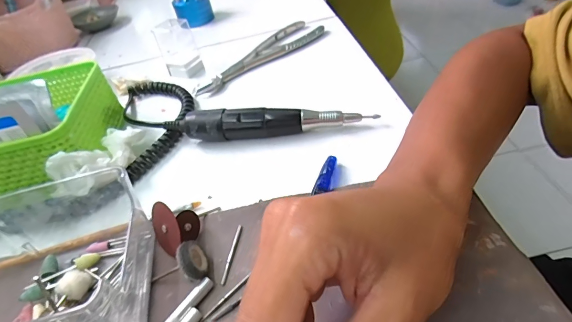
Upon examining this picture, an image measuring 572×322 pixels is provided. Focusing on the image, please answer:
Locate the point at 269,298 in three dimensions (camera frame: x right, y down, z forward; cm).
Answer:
(-0.6, 4.5, 11.6)

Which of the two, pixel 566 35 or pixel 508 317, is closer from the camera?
pixel 508 317

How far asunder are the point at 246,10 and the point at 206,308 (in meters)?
0.700

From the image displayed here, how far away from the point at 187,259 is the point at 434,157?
155 mm

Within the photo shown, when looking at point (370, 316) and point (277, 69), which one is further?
point (277, 69)

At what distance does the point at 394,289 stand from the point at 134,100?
37.9 cm

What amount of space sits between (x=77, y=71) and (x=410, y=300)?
0.382 meters

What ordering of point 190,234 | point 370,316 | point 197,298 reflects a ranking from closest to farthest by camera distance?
point 370,316 < point 197,298 < point 190,234

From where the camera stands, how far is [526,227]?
105.2 centimetres

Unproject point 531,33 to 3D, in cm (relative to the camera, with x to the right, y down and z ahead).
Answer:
(19.6, -10.2, 28.1)

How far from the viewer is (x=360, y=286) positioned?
13.5 centimetres

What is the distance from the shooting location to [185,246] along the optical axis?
218 millimetres

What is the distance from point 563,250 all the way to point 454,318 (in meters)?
1.074

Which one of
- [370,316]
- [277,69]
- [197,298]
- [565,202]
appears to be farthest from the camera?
[565,202]

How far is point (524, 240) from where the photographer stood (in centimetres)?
103.6

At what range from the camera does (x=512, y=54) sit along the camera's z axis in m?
0.281

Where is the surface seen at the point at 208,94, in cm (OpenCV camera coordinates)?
(-8.7, -7.5, 39.4)

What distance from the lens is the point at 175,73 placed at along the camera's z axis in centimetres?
44.1

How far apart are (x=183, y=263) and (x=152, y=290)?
0.110 ft

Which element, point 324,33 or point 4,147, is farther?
point 324,33

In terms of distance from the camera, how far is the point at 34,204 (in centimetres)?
22.6

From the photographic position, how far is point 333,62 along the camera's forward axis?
1.496ft

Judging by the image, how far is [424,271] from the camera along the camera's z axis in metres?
0.135
